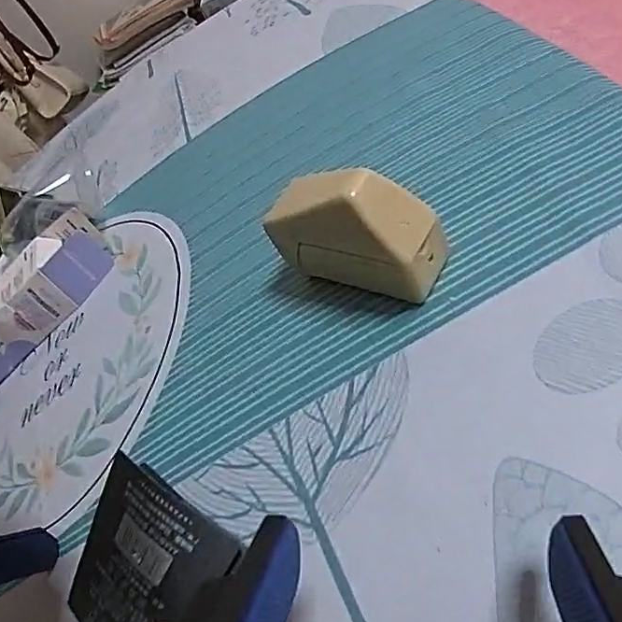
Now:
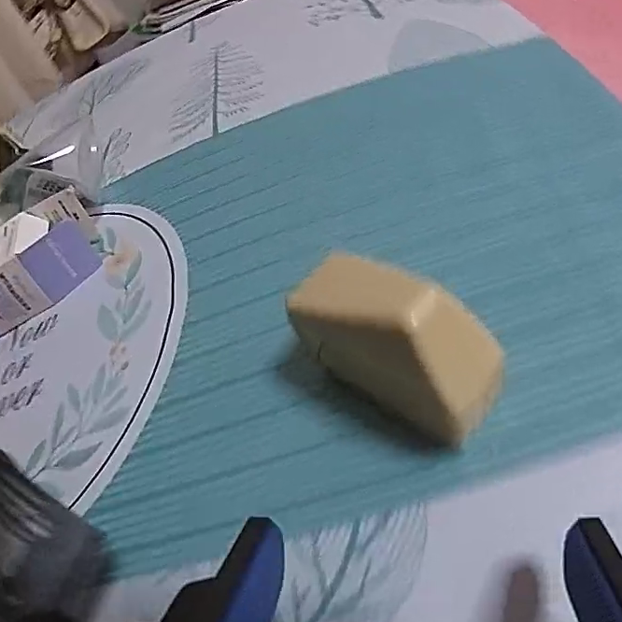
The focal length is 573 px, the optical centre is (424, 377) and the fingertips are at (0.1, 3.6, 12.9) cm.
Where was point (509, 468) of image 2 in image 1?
[465, 307]
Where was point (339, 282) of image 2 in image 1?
[299, 193]
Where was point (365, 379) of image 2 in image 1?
[339, 272]
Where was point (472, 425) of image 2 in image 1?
[427, 279]
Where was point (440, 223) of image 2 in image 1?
[383, 153]
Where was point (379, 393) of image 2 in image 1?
[352, 280]
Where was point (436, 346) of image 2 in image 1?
[378, 213]
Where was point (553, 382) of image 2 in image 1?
[492, 239]
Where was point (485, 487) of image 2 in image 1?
[448, 323]
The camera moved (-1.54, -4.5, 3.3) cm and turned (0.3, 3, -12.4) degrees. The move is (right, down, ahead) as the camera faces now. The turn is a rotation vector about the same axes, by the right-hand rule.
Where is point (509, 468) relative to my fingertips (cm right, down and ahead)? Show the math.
Same point in image 1: (465, 307)
Lens distortion: small
Without the rotation = (465, 307) rotated by (-0.3, -3, 12.4) degrees = (449, 317)
Parallax in y = 317 - 468 = -151 px
Pixels from centre = 317 - 377 = -60 px
Depth = (focal length * move down - pixels from centre * move ahead) / parallax = (573 * (-4.5) - (-60) * 3.3) / (-151) = (-2578.5 - (-198)) / (-151) = -2380.5 / (-151) = 15.8 cm
Right of the camera = (x - centre x) * depth / focal length = (509 - 424) * 15.8 / 573 = 2.3 cm
Down from the camera = (y - centre y) * depth / focal length = (468 - 377) * 15.8 / 573 = 2.5 cm
From the fingertips = (right, down, depth) - fingertips = (2.3, 2.5, 15.8) - (0.1, 3.6, 12.9) = (2.2, -1.1, 2.9) cm
Between the fingers? no
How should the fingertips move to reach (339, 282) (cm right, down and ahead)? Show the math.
Same point in image 1: (299, 193)
Lens distortion: too large to triangulate
Depth by eye ≈ 14.8 cm
Right of the camera = (x - centre x) * depth / focal length = (339 - 424) * 14.8 / 573 = -2.2 cm
Down from the camera = (y - centre y) * depth / focal length = (282 - 377) * 14.8 / 573 = -2.5 cm
From the fingertips = (right, down, depth) - fingertips = (-2.2, -2.5, 14.8) - (0.1, 3.6, 12.9) = (-2.3, -6.1, 1.9) cm
Between the fingers? no
